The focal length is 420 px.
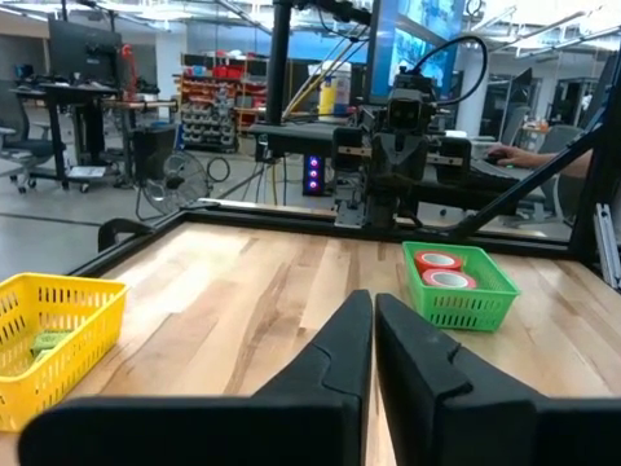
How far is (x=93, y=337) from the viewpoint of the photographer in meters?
0.374

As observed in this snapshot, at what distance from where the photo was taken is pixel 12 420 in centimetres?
31.3

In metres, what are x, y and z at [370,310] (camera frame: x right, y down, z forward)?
(0.014, 0.017, 0.093)

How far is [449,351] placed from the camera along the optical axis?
0.071 metres

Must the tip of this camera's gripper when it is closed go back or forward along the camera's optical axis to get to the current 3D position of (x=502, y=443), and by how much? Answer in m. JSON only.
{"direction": "back", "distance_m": 0.068}

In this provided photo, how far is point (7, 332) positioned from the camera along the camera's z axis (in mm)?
406

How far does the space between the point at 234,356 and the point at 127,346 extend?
0.105 metres

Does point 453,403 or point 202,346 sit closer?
point 453,403

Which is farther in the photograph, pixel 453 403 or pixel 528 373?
pixel 528 373

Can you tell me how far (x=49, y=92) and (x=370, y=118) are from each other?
3.257 metres

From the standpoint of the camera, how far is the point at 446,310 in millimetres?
477

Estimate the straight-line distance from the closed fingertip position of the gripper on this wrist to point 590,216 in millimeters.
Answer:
736

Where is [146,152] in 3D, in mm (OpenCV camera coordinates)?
(-1209, -600, 3183)

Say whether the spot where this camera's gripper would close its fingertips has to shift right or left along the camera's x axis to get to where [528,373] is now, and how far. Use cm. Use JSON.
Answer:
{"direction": "right", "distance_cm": 20.5}

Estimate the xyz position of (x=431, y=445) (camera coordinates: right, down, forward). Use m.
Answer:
(0.018, 0.032, 0.062)

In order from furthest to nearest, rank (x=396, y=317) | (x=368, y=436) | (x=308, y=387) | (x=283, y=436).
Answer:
1. (x=368, y=436)
2. (x=396, y=317)
3. (x=308, y=387)
4. (x=283, y=436)

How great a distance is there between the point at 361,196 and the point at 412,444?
69.2cm

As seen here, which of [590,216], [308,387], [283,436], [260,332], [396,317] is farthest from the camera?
[590,216]

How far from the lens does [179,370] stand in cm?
38.0

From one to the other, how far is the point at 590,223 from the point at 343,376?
2.564ft

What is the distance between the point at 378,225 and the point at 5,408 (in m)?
0.564

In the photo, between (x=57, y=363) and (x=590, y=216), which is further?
(x=590, y=216)

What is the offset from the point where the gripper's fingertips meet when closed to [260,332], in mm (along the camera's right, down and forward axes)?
(-68, 83, 330)

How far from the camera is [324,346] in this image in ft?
0.246

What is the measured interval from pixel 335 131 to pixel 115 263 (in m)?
0.352

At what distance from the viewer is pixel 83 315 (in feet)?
1.423

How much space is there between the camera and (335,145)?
60.8 centimetres
